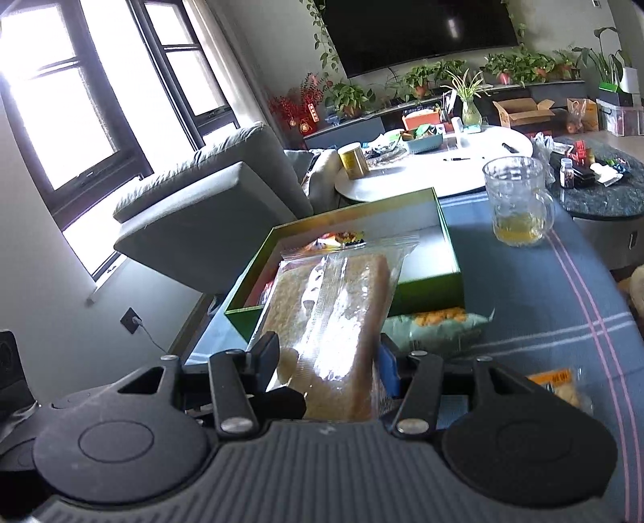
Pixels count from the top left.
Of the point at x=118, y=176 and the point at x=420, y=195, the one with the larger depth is the point at x=118, y=176.
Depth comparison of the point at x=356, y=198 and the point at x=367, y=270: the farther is the point at x=356, y=198.
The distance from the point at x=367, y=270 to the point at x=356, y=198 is 78.1 cm.
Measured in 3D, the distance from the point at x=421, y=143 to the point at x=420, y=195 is 70.3 cm.
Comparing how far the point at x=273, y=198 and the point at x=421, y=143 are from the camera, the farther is the point at x=421, y=143.
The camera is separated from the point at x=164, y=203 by 68.5 cm.
